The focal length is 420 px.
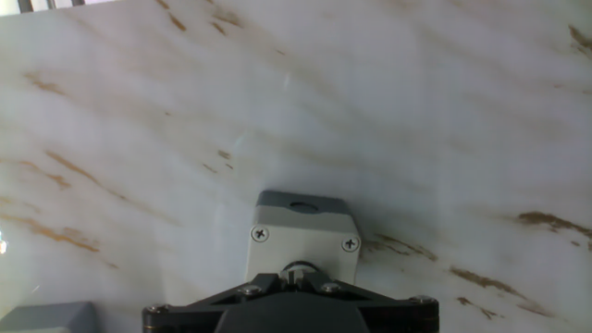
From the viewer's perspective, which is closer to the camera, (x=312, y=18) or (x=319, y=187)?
(x=312, y=18)

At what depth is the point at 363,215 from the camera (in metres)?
0.36

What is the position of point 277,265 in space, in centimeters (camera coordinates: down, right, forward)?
(6.8, -1.4, 27.8)

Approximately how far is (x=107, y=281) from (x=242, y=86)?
8.12 inches

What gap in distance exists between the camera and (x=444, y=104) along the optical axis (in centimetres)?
34.0

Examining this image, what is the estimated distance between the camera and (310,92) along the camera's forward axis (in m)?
0.34

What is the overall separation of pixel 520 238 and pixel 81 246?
14.88 inches

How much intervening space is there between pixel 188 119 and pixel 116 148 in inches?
2.50

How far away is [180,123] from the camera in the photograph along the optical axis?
1.108ft

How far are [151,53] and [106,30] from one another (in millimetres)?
36

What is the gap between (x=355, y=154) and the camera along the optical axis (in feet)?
1.14

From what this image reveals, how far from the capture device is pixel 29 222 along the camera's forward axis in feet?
1.15

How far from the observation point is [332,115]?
339 millimetres

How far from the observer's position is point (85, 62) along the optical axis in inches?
12.82

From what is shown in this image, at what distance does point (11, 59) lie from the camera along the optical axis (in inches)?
12.74

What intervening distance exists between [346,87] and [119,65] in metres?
0.18

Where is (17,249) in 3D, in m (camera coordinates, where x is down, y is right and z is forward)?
(0.073, -0.239, 0.356)

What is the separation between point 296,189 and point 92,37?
0.20 metres

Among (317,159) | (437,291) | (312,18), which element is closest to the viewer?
(312,18)

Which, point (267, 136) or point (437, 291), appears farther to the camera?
point (437, 291)

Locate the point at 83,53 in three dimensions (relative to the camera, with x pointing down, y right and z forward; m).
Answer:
(-0.085, -0.166, 0.324)

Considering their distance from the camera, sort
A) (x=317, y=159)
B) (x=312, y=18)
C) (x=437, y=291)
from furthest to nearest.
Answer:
(x=437, y=291) → (x=317, y=159) → (x=312, y=18)

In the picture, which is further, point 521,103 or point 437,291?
point 437,291
